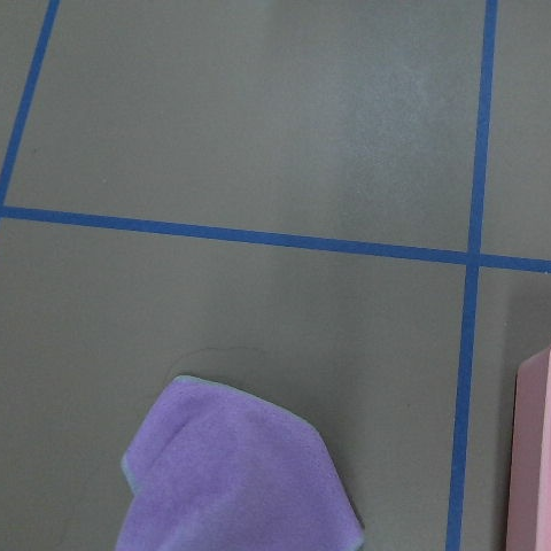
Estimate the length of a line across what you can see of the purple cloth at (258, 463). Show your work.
True span: about 15.4 cm
Endpoints: (123, 463), (332, 463)
Span in the image = 332 - 123 = 209 px
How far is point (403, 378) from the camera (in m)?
0.400
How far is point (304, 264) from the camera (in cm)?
42.3
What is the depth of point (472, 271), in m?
0.414
